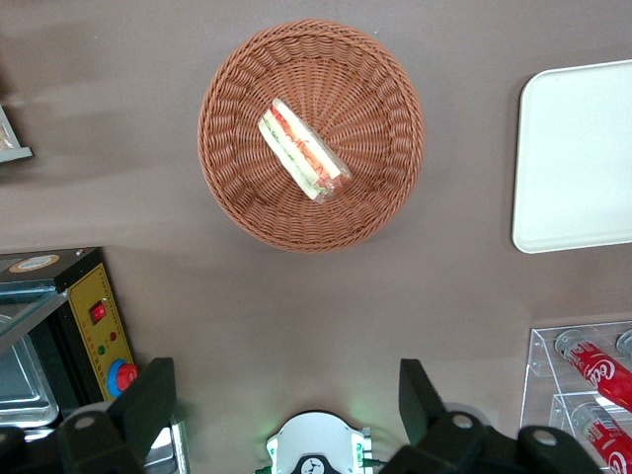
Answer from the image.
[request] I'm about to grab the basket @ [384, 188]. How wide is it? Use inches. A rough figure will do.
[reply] I'd estimate 11 inches.
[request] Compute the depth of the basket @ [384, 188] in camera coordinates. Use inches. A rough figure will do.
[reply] It's roughly 21 inches from the lens.
